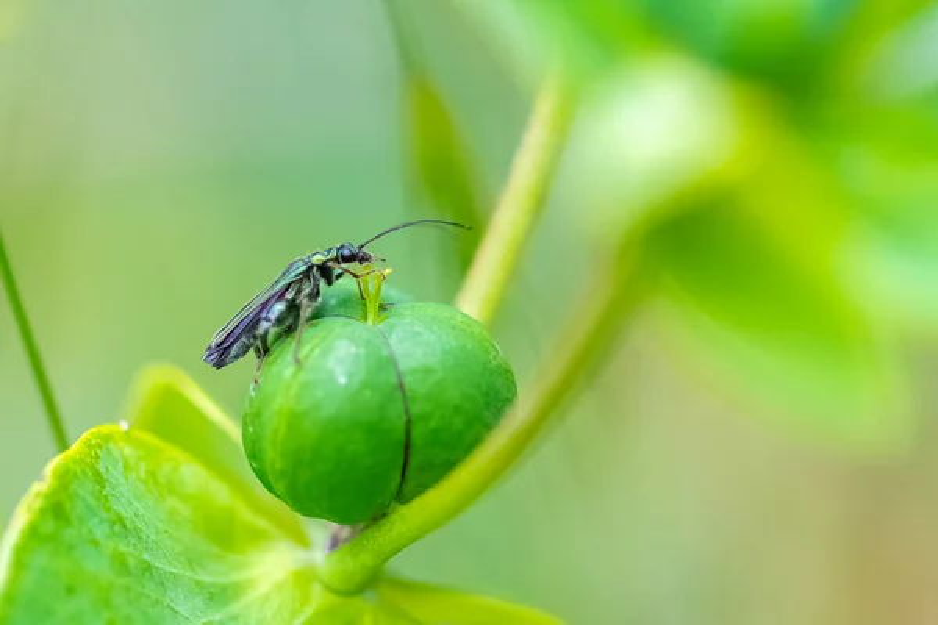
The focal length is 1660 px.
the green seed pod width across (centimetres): 1
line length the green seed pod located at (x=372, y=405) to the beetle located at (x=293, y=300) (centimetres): 1
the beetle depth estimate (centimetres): 8
